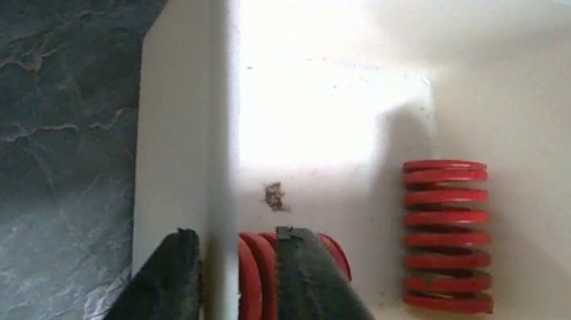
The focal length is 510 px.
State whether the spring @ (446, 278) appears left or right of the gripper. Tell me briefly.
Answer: It's right for the spring @ (446, 278).
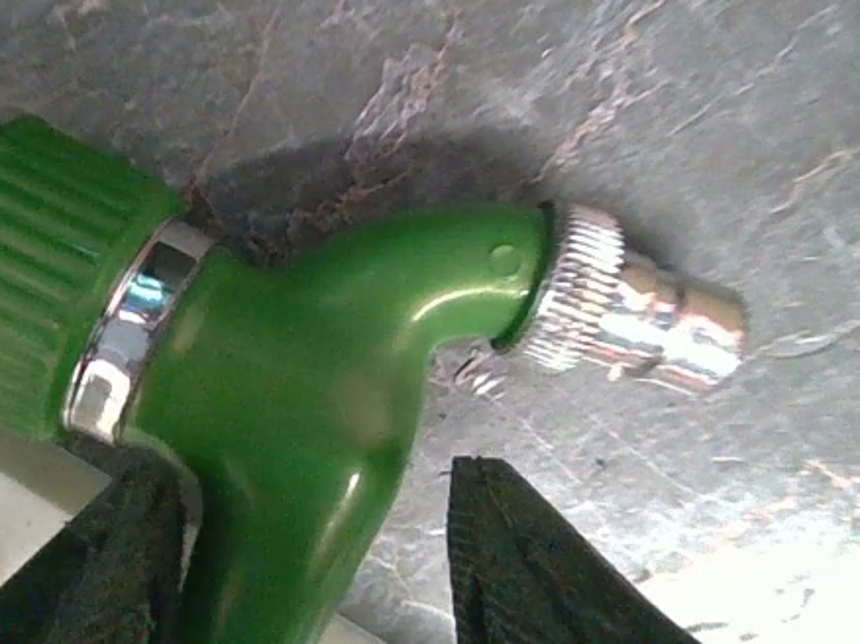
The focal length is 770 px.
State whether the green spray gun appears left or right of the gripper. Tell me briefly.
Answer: It's left for the green spray gun.
